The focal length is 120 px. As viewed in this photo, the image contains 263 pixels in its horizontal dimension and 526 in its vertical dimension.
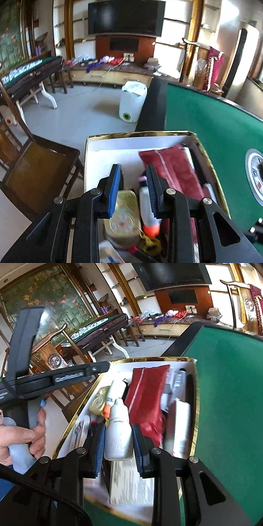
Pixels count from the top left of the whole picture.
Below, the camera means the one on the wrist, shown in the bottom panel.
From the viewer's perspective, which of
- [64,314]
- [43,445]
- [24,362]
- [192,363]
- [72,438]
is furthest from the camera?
[64,314]

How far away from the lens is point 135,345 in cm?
220.9

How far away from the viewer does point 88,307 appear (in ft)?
7.617

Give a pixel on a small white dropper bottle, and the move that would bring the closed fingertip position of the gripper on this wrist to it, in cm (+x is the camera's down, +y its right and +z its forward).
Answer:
[118,437], offset (-0.2, 0.3, -2.9)

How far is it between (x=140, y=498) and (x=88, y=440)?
9.7 cm

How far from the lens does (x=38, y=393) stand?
9.1 cm

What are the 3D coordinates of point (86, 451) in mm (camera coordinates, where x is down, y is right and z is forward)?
(38, -29, 72)

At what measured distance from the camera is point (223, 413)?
0.597 feet

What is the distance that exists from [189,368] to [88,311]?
3.064 meters

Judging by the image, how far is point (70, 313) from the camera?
2.099 meters

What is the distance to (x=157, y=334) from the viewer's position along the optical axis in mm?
2002

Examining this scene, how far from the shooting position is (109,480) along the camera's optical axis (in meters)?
0.134

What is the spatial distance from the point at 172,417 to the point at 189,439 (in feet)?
0.136

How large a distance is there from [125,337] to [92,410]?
7.786 ft

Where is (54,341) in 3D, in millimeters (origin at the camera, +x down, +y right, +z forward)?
(-1144, -1595, 2102)

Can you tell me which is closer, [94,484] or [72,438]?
[94,484]

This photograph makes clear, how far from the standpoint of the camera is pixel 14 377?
74mm

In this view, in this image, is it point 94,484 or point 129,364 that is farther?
point 129,364

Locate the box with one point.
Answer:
(150, 360)
